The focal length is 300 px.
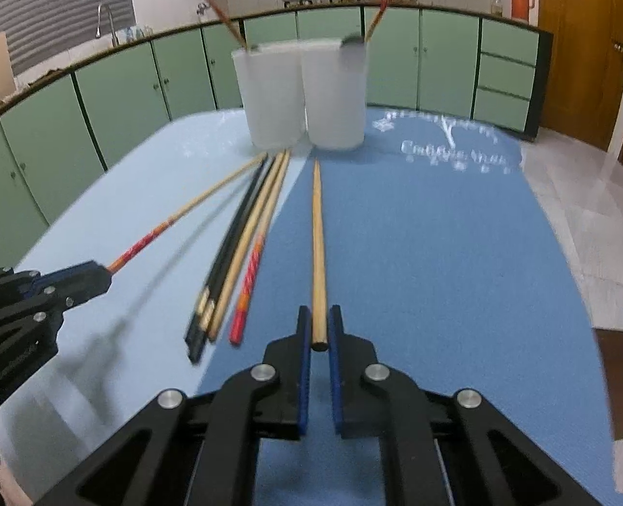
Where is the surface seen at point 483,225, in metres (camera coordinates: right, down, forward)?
(0.142, -0.022, 0.216)

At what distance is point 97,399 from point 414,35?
2000 mm

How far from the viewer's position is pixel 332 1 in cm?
156.2

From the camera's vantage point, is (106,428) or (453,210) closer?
(106,428)

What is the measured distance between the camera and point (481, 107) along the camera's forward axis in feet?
4.847

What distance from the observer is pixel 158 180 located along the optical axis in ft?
1.055

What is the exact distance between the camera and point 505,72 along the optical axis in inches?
48.91

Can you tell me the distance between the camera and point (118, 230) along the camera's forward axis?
25.7 centimetres

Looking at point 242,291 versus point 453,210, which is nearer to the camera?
point 242,291

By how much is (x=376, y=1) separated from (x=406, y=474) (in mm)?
2125

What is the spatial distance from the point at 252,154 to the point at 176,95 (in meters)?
1.569

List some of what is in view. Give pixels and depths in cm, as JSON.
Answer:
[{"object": "darker blue mat", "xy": [439, 241], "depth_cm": 20.9}, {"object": "plain bamboo chopstick", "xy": [319, 236], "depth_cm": 19.1}]

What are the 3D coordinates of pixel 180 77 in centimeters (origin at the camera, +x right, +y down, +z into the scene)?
(-79.4, -103.9, 142.8)

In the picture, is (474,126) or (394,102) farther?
(394,102)

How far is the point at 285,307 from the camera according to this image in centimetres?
18.0

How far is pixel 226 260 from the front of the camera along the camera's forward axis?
20.7 centimetres

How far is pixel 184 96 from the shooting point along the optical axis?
4.974ft

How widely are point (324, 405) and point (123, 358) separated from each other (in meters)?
0.131
